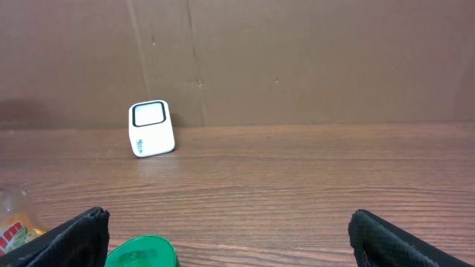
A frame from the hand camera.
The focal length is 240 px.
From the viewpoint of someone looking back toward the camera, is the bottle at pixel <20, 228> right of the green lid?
Yes
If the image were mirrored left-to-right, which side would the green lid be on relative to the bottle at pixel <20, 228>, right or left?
Left
